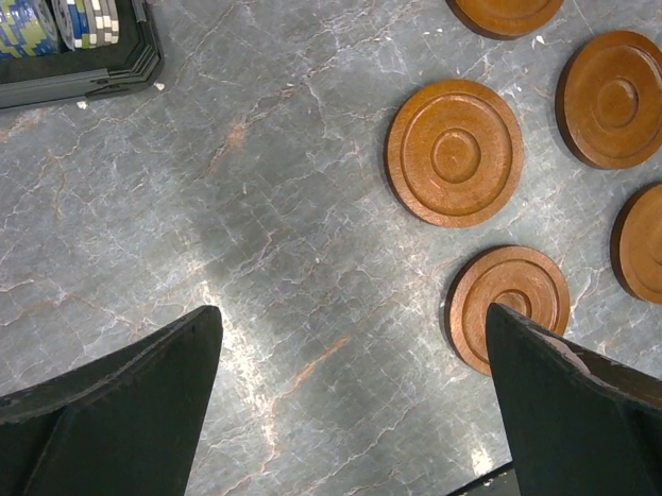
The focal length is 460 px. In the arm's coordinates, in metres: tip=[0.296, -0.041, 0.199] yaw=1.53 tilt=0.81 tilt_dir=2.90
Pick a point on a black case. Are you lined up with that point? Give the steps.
Black case: pixel (13, 84)
Where the gripper would land if lowered straight down: (298, 258)
Gap right in the picture ≈ -0.151 m
Gap up in the picture ≈ 0.100 m
Picture right, in the arm's axes = (cos(yaw), sin(yaw)) = (cos(1.53), sin(1.53)) = (0.041, 0.999)
Picture up, in the arm's axes = (-sin(yaw), cos(yaw)) = (-0.999, 0.041)
Move = gap right × picture right + gap up × picture up = -0.151 × (0.041, 0.999) + 0.100 × (-0.999, 0.041) = (-0.106, -0.147) m
Target = tip + move = (0.296, -0.041) + (-0.106, -0.147) = (0.190, -0.188) m
Distance to move = √((-0.106)² + (-0.147)²) = 0.181 m
Lined up (within 0.02 m)? 0.181 ≥ 0.02, so no
